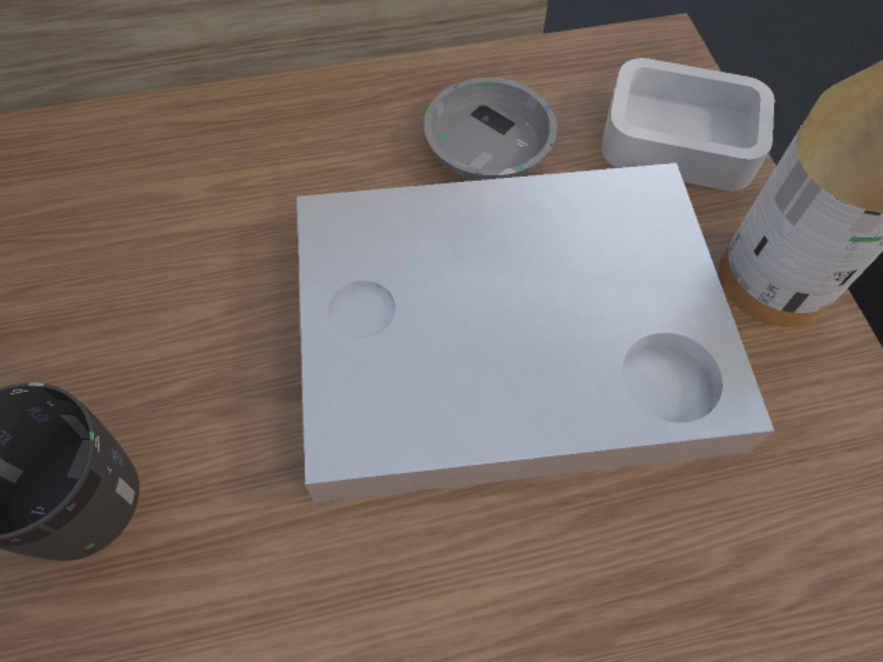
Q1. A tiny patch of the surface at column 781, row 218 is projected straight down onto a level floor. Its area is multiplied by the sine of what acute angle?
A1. 0°.

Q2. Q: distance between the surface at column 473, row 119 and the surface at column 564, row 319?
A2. 16.9 cm.

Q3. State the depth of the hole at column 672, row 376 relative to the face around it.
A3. 1.3 cm.

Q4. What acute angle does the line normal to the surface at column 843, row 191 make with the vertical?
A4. 90°.

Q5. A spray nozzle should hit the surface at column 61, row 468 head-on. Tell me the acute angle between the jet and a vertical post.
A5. 0°.

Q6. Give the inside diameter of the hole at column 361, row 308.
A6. 3.3 cm.

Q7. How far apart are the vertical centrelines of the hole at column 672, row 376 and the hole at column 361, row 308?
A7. 15.2 cm.

